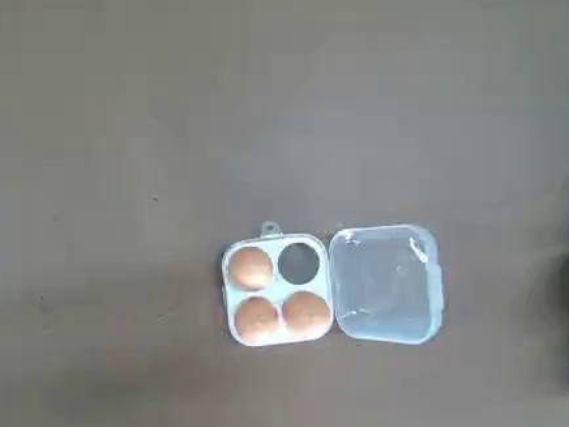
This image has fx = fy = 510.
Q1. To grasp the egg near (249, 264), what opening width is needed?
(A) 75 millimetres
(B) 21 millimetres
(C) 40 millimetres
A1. C

